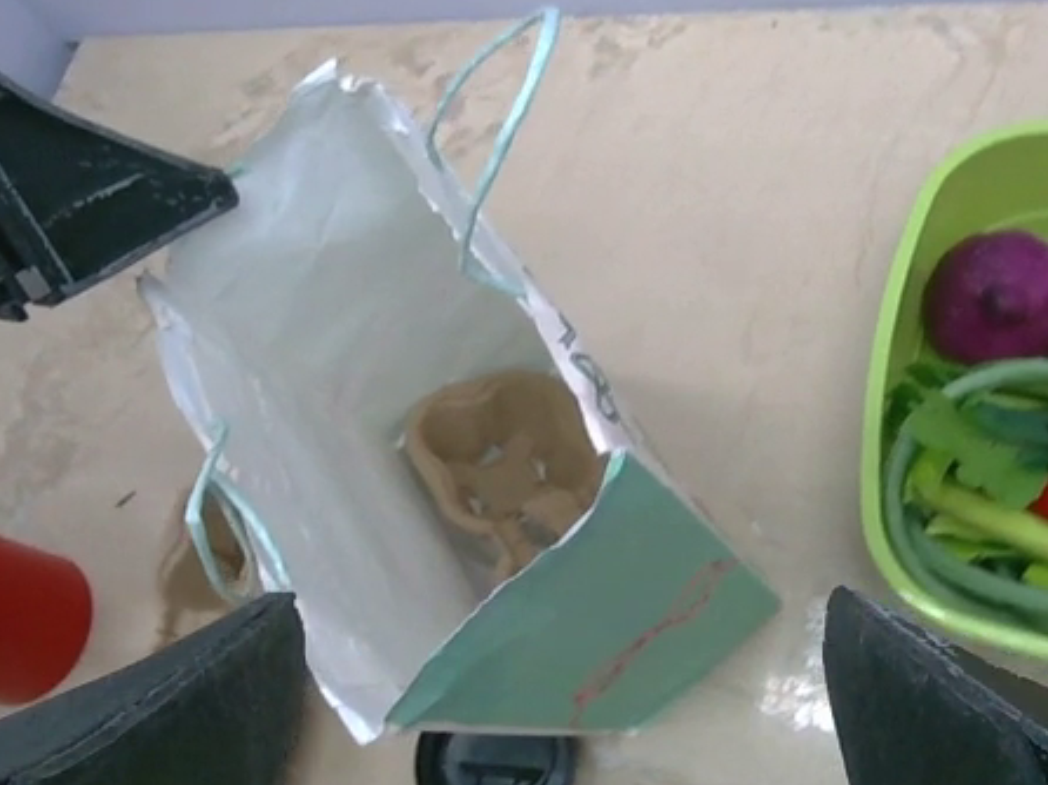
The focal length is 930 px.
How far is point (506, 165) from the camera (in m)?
0.659
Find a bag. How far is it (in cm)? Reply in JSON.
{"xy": [358, 287], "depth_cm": 42.2}
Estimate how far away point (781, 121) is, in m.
0.611
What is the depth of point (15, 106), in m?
0.294
